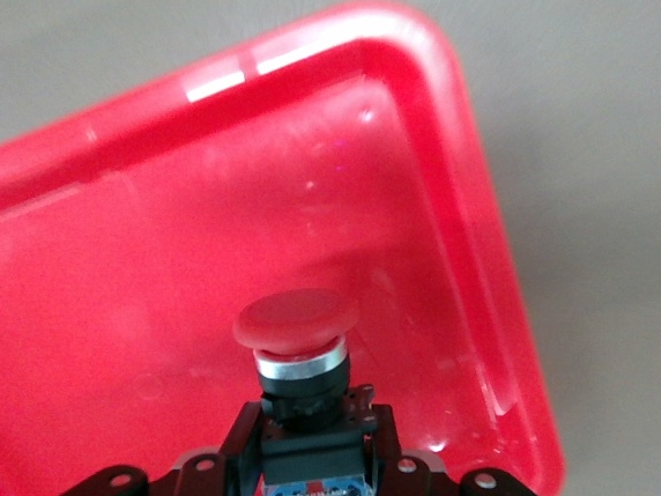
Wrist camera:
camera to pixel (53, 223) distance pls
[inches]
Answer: Roughly 9 inches.
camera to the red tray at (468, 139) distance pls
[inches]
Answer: Roughly 7 inches.
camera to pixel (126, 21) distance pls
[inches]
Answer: Roughly 8 inches.
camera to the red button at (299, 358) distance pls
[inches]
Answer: Roughly 6 inches.
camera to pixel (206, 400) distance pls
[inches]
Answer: Roughly 10 inches.
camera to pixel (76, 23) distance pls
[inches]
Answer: Roughly 8 inches.
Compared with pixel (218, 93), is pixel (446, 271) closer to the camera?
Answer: No.
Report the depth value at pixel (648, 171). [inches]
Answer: Roughly 8 inches.
